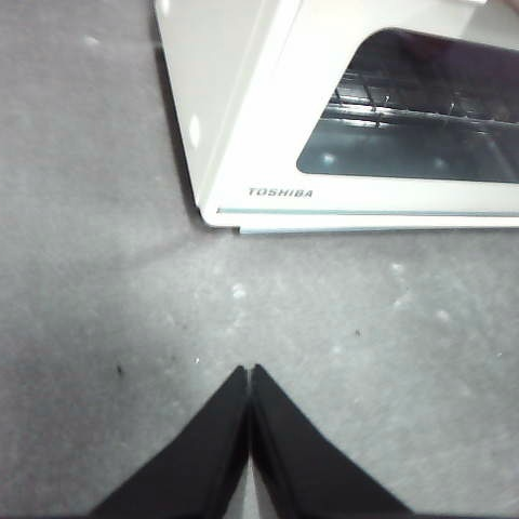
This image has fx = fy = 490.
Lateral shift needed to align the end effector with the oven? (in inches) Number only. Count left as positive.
-1.7
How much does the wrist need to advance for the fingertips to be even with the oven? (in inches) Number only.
5.5
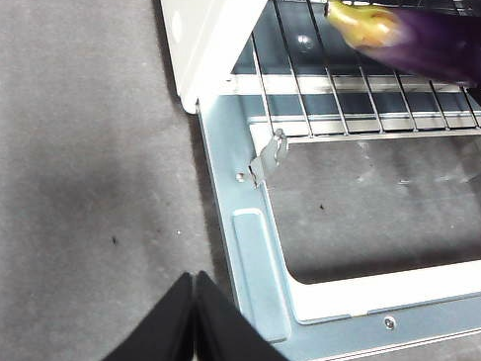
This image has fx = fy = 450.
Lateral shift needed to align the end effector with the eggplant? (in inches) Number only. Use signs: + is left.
-6.0
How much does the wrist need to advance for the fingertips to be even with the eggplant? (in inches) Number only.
6.9
